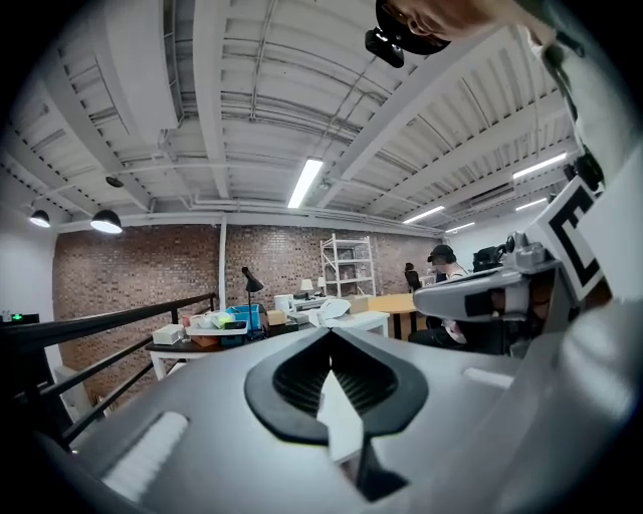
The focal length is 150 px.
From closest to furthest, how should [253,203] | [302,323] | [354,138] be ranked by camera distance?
[302,323] < [354,138] < [253,203]

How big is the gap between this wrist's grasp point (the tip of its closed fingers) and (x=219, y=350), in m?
0.976

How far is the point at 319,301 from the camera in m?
2.407

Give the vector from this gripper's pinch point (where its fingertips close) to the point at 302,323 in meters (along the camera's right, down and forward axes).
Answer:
(-0.182, 0.517, 1.041)

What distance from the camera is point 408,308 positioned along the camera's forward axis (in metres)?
1.253

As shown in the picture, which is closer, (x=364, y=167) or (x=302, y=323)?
(x=302, y=323)

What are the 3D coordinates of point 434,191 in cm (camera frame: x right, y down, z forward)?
(264.0, -149.5, 302.7)

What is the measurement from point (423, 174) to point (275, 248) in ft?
10.659

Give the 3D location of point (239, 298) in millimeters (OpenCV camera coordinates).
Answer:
(-1586, 851, 2557)

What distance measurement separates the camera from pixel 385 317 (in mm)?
1122

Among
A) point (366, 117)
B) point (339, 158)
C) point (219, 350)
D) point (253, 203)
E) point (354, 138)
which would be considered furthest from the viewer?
point (253, 203)

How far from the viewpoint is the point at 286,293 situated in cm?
292.4

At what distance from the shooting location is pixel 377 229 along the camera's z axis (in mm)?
4189

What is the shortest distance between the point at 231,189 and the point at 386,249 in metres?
4.120

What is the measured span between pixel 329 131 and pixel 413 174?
1.895m

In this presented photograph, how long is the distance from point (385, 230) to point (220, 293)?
438.7cm

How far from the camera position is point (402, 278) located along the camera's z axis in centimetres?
430.3

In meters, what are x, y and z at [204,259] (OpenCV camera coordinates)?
(-2.251, 0.117, 2.411)

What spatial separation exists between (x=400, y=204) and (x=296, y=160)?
9.675 ft

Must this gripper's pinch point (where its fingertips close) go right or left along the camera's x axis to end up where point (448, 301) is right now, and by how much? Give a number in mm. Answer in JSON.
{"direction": "right", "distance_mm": 97}

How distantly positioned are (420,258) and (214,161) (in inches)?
235.62

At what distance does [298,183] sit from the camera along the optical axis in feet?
5.935

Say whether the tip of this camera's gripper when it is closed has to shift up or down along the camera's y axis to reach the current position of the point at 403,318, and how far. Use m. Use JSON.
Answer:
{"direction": "down", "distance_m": 0.799}

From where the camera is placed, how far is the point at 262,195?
113.82 inches

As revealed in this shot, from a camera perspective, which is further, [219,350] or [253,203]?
[253,203]

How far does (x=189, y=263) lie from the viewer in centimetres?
227.7

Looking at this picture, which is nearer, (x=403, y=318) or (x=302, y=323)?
(x=302, y=323)
